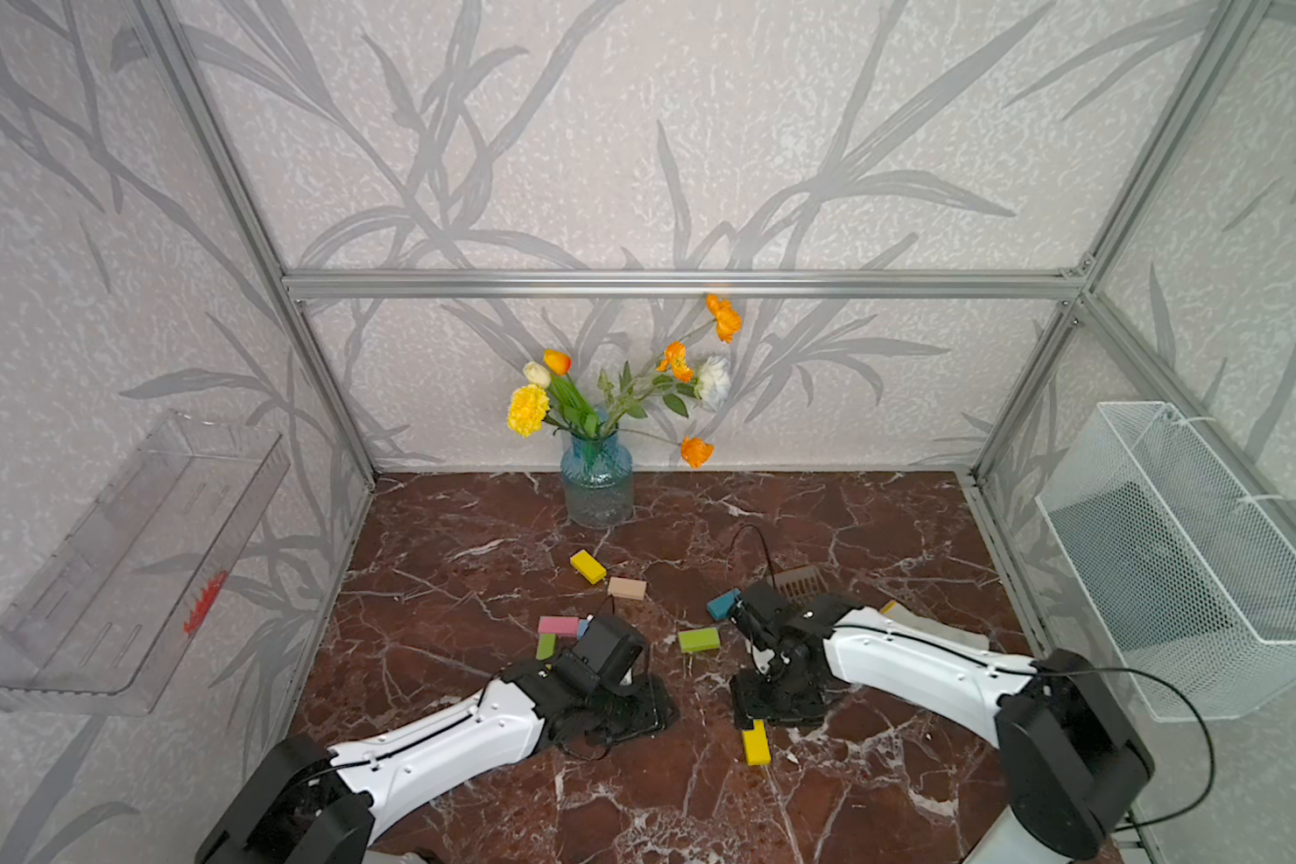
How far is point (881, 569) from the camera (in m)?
1.094
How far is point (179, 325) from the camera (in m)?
0.785
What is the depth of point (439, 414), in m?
1.176
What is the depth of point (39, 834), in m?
0.610
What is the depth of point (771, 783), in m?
0.867
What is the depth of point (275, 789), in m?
0.441
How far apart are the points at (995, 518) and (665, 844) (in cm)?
86.0
